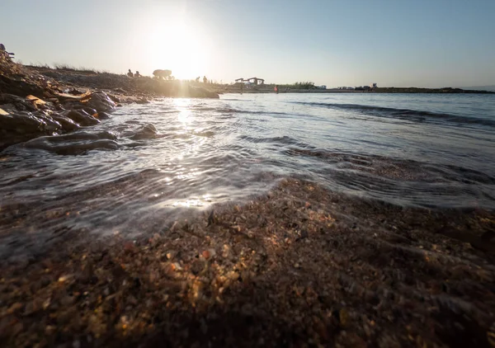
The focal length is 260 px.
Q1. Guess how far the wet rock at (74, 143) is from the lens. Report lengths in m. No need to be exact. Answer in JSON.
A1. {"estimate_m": 1.03}

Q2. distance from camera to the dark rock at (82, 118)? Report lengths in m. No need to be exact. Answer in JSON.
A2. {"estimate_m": 1.48}

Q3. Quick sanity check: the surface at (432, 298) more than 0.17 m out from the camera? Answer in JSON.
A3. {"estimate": true}

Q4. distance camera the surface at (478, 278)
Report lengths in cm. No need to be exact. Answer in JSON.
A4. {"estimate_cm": 44}

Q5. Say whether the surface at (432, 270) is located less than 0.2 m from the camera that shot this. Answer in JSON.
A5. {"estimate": false}

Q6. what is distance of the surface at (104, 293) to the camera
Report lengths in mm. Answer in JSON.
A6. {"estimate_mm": 407}

